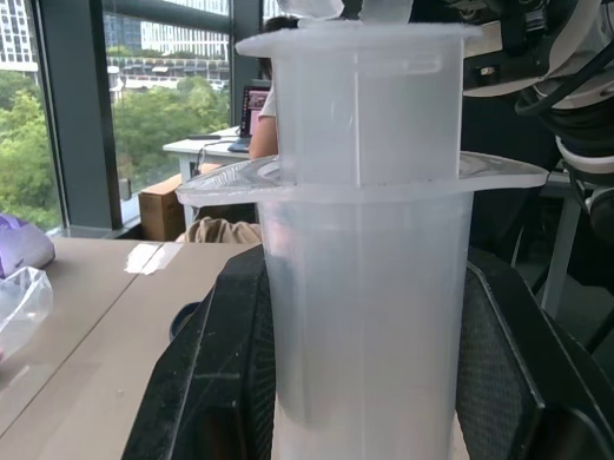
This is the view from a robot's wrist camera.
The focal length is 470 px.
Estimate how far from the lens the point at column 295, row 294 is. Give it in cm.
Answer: 7.7 centimeters
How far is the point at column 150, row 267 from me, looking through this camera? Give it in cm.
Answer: 61.0 centimeters
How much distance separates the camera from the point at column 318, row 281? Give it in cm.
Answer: 7.5 centimeters
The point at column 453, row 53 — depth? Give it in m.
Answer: 0.068 meters
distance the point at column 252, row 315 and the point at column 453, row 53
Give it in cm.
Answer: 5.0 centimeters
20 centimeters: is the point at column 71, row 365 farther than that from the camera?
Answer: yes
